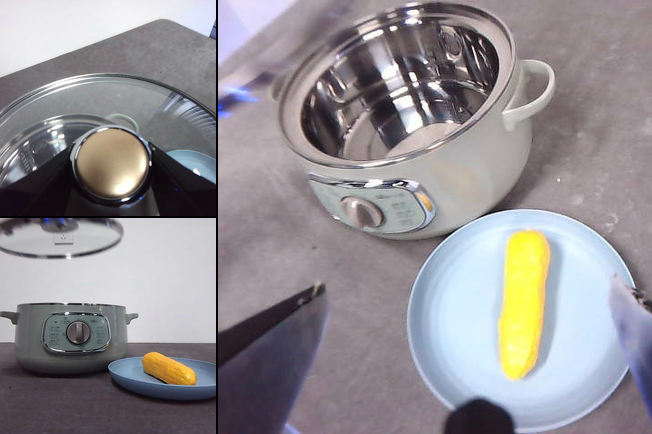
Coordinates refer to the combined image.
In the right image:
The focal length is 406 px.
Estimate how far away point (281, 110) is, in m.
0.406
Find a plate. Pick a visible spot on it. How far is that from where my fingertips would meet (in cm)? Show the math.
Where the fingertips would meet: at (472, 294), depth: about 13.4 cm
Plate: at (458, 335), depth: about 37.1 cm
Forward = object depth - fingertip depth = 37.1 - 13.4 = 23.7 cm
Right of the fingertips: about -1.3 cm
Down from the fingertips: about 8.3 cm
Total distance = sqrt(forward^2 + right^2 + down^2) = sqrt(23.7^2 + (-1.3)^2 + 8.3^2) = 25.1 cm
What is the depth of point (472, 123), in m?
0.338
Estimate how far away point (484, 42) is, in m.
0.421
